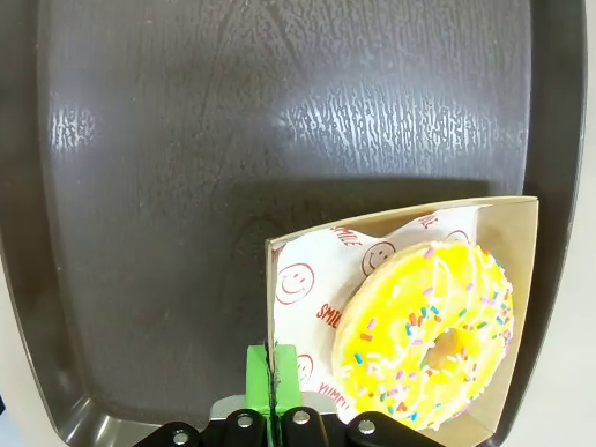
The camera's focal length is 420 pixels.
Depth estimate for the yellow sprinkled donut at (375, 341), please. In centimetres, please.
About 16.6 cm from the camera.

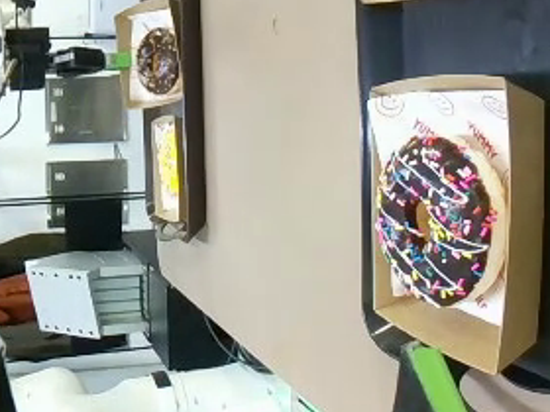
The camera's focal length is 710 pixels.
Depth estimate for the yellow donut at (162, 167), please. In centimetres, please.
About 101.7 cm from the camera.

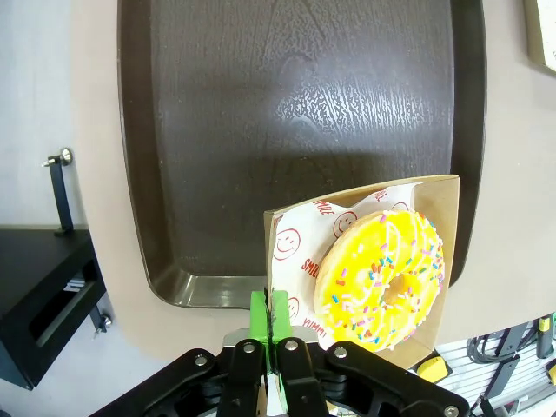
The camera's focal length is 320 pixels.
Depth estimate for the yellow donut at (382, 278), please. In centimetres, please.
About 17.1 cm from the camera.

